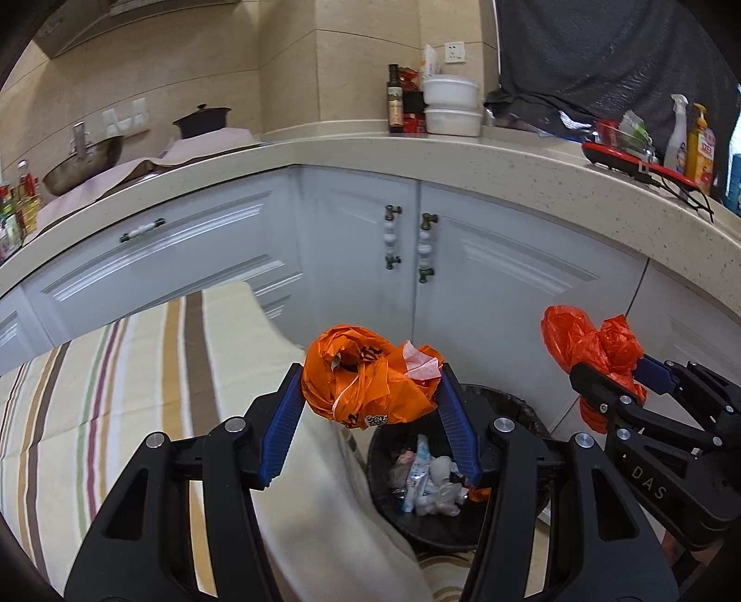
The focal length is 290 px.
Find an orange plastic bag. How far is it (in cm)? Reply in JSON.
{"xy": [356, 381], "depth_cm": 10.6}
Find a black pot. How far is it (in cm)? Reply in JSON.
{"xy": [207, 120], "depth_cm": 62.9}
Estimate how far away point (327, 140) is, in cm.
49.3
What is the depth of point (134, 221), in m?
0.44
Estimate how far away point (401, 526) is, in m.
0.25
